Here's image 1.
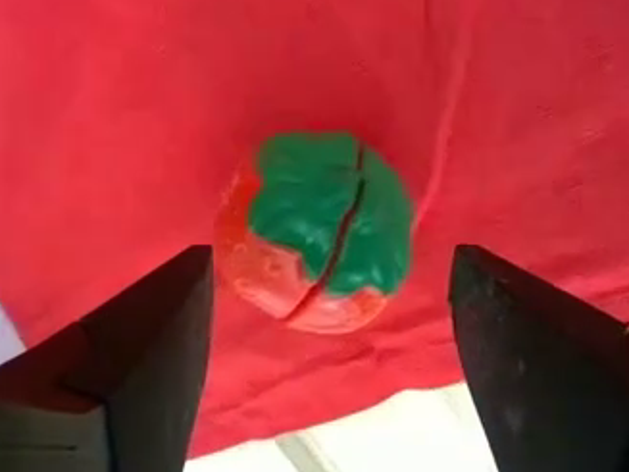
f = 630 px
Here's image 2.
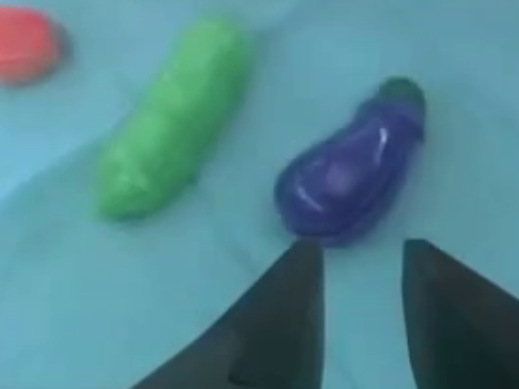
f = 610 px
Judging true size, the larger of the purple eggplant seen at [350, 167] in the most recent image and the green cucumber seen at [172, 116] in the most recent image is the green cucumber.
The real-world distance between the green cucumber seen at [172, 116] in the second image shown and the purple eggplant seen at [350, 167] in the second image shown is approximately 6.7 cm.
